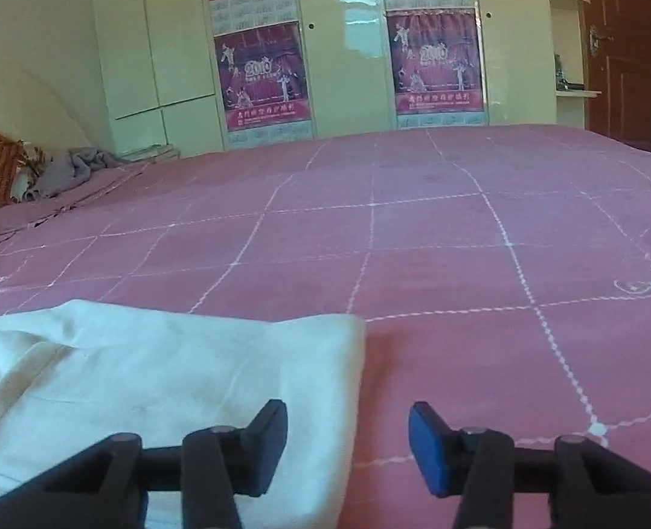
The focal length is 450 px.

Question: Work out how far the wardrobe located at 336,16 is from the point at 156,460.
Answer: The direct distance between the wardrobe located at 336,16 and the point at 156,460 works out to 6.5 ft.

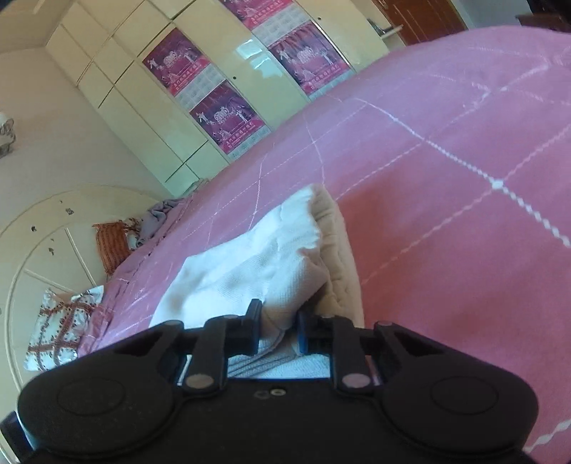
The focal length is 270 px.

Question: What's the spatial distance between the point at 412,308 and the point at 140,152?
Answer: The segment joining the point at 412,308 and the point at 140,152 has a length of 7.6 ft.

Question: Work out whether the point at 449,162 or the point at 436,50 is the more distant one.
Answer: Of the point at 449,162 and the point at 436,50, the one farther from the camera is the point at 436,50.

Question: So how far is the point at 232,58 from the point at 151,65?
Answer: Straight-line distance, the point at 232,58 to the point at 151,65: 2.1 ft.

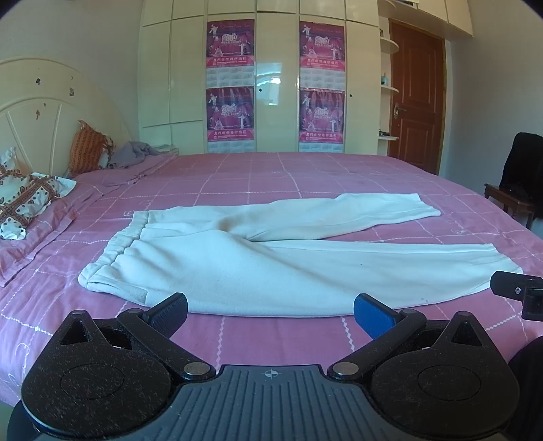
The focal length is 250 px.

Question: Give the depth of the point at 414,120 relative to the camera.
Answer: The depth of the point at 414,120 is 7.9 ft.

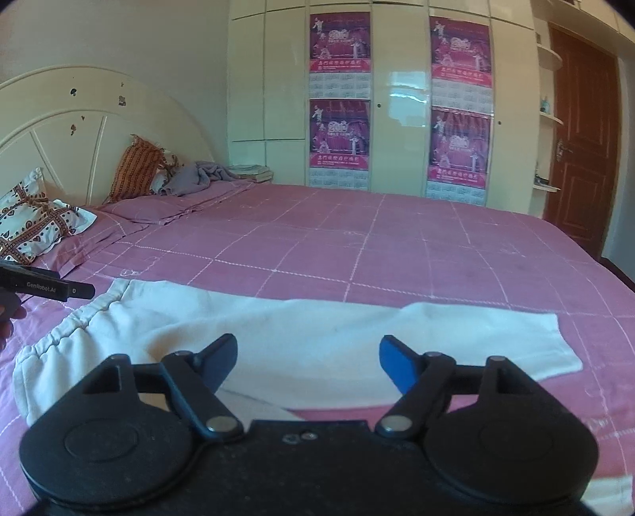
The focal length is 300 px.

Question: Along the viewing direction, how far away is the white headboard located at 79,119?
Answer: Relative to the camera, the white headboard located at 79,119 sits at a depth of 2.6 ft.

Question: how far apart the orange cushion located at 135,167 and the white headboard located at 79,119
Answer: The white headboard located at 79,119 lies at a distance from the orange cushion located at 135,167 of about 1.2 ft.

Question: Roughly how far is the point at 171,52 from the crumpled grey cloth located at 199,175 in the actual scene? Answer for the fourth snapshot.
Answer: Between the point at 171,52 and the crumpled grey cloth located at 199,175, the distance is 2.6 ft.

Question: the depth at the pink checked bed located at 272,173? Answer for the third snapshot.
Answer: From the look of it, the pink checked bed located at 272,173 is 2.7 ft from the camera.

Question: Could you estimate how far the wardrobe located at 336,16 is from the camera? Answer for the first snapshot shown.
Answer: In camera coordinates, the wardrobe located at 336,16 has a depth of 5.6 ft.

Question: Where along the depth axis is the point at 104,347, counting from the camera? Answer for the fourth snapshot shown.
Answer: The camera is separated from the point at 104,347 by 1.2 ft.

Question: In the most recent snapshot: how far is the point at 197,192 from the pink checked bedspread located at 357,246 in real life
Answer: The Euclidean distance from the pink checked bedspread located at 357,246 to the point at 197,192 measures 2.8 ft.

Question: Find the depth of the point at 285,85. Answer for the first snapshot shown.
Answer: The camera sees the point at 285,85 at a depth of 6.1 ft.

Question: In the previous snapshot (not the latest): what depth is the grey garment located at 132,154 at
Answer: Relative to the camera, the grey garment located at 132,154 sits at a depth of 4.0 ft.

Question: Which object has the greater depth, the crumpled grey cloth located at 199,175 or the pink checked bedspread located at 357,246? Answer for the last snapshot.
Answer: When the crumpled grey cloth located at 199,175 and the pink checked bedspread located at 357,246 are compared by camera distance, the farther is the crumpled grey cloth.

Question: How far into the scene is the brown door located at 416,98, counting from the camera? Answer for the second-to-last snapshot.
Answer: The camera sees the brown door located at 416,98 at a depth of 7.5 ft.

